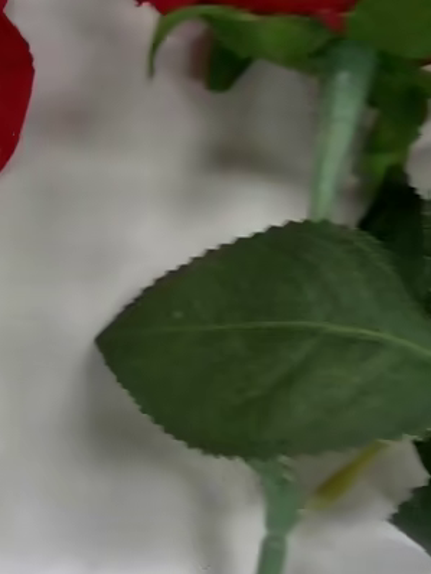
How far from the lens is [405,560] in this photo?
0.411 ft

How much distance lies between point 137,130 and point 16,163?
0.090 feet

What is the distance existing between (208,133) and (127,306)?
4.3 centimetres

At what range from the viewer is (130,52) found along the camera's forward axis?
4.99 inches

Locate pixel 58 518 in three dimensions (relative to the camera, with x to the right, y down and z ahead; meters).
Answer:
(-0.034, 0.051, 0.118)

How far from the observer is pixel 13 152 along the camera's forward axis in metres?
0.122

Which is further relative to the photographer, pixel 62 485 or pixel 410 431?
pixel 62 485

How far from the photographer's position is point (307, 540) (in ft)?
0.405

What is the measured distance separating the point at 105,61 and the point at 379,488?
11.2cm

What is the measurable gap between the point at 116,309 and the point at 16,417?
32 millimetres

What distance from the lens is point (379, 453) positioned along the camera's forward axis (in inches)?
4.89

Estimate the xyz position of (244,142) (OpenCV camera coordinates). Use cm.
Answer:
(0.6, -3.2, 12.8)

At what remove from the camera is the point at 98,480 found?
120 mm

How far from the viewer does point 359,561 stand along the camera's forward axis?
0.124 m

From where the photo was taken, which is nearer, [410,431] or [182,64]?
[410,431]

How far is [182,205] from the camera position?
12.6 cm

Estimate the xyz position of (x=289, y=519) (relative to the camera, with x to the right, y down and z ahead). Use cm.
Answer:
(1.6, 5.0, 12.0)

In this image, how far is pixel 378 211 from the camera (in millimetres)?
127

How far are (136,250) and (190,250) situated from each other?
12 mm

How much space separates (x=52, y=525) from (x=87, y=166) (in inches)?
3.11
